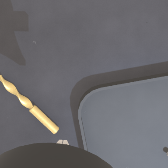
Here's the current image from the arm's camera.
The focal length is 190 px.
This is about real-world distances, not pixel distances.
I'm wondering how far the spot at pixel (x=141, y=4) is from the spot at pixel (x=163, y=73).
The spot at pixel (x=141, y=4) lies at a distance from the spot at pixel (x=163, y=73) of about 8.2 centimeters.
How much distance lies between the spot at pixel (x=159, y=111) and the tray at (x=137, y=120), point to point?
The distance separating the spot at pixel (x=159, y=111) and the tray at (x=137, y=120) is roughly 2.8 centimeters.
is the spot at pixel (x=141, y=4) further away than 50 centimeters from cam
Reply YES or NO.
NO.
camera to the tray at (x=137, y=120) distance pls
The distance from the camera to the tray at (x=137, y=120) is 24.1 centimeters.
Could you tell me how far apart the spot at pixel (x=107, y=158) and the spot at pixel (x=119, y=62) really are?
Taking depth into account, the spot at pixel (x=107, y=158) and the spot at pixel (x=119, y=62) are 12.2 centimeters apart.
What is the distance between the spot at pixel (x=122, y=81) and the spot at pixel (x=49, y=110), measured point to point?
The vector from the spot at pixel (x=122, y=81) to the spot at pixel (x=49, y=110) has a length of 9.5 centimeters.
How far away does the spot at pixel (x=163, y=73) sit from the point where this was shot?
The depth of the spot at pixel (x=163, y=73) is 23.1 centimeters.
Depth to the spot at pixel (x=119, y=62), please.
The depth of the spot at pixel (x=119, y=62) is 23.0 centimeters.
